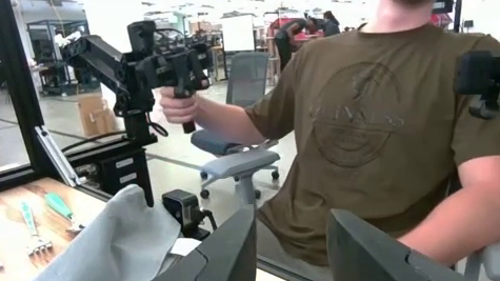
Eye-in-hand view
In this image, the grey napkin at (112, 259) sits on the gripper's left.
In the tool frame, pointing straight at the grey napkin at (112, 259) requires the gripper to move down.
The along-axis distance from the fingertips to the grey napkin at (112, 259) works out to 212 millimeters.
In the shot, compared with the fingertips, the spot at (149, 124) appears higher.
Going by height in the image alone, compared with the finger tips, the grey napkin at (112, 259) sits lower.
